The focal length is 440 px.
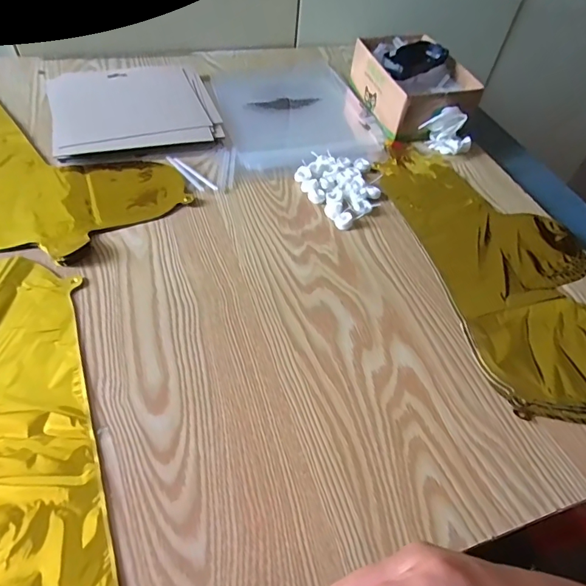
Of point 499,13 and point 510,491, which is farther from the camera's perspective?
point 499,13

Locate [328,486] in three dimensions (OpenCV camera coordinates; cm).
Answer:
(2.7, 14.4, 32.7)

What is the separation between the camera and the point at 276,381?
37.9cm

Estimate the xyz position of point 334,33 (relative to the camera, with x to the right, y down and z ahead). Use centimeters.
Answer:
(11.1, -69.2, 116.2)

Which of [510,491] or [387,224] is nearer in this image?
[510,491]

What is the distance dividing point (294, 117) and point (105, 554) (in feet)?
1.928

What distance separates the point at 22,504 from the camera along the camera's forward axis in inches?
11.83

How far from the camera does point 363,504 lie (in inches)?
12.62

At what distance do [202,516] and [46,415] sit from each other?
0.147 m

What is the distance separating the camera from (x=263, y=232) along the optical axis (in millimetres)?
497

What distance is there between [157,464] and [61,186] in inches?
14.05

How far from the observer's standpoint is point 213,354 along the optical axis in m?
0.391

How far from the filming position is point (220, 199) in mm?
526

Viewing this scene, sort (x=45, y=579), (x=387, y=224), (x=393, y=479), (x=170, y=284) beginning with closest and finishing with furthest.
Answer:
(x=45, y=579) < (x=393, y=479) < (x=170, y=284) < (x=387, y=224)

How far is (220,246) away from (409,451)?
279 millimetres

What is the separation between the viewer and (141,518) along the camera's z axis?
303mm

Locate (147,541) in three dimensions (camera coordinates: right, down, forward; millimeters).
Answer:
(-98, 168, 295)

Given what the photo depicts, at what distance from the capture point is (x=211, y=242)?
480mm

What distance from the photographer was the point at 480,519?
32.0 centimetres

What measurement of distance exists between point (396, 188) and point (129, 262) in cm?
34.0

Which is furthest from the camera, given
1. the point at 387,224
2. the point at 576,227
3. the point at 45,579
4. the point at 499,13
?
the point at 499,13

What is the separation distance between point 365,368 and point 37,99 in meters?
0.606

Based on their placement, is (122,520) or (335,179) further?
(335,179)
